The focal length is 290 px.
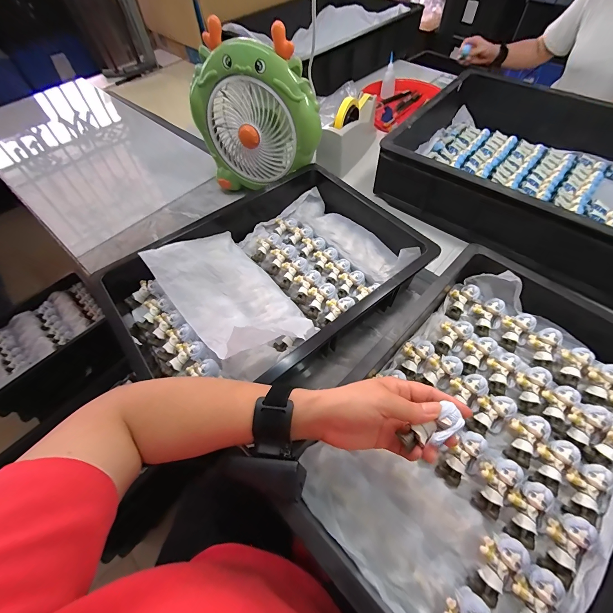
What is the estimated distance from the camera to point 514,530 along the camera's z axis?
0.31m

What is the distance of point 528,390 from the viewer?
1.232 feet

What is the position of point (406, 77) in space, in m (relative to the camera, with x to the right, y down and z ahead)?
(0.303, -0.691, 0.885)

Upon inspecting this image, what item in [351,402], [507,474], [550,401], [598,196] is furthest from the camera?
[598,196]

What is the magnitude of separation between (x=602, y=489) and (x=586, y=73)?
3.644ft

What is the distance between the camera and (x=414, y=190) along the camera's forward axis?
56.3 centimetres

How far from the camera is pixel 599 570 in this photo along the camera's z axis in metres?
0.28

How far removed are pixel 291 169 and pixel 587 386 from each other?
577 millimetres

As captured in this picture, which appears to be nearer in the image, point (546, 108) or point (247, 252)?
point (247, 252)

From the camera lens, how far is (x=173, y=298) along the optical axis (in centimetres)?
45.3

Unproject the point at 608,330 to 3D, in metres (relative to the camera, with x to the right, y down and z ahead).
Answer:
(0.414, 0.033, 0.401)

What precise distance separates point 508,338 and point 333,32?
1.33 metres

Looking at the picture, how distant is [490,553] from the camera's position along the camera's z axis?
288 mm

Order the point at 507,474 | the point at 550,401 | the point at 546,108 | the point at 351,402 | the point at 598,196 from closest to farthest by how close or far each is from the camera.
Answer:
the point at 351,402
the point at 507,474
the point at 550,401
the point at 598,196
the point at 546,108

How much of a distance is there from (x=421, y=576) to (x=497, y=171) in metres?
0.71

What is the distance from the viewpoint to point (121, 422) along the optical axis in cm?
25.8

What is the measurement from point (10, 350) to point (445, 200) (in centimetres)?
179.7

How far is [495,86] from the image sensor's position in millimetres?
669

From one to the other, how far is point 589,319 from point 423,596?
0.41m

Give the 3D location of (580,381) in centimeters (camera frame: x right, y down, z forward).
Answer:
(37.2, 10.1, 39.8)

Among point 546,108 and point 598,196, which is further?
point 546,108

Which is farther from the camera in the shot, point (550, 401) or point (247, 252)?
point (247, 252)

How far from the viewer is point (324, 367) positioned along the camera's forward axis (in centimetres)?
44.9
